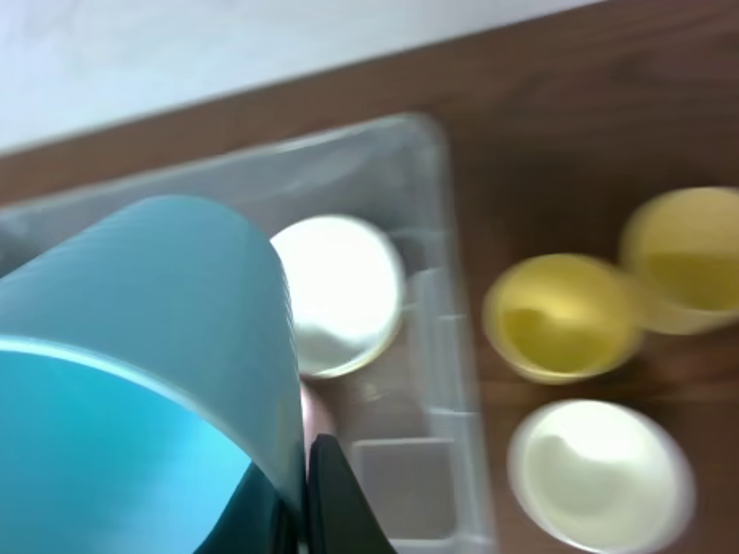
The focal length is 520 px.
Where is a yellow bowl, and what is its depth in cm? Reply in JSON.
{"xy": [559, 313], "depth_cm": 35.6}
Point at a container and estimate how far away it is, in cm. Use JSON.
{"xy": [433, 493], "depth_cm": 36.8}
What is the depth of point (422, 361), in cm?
40.2
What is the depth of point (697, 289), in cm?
30.9
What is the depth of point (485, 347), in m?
0.391
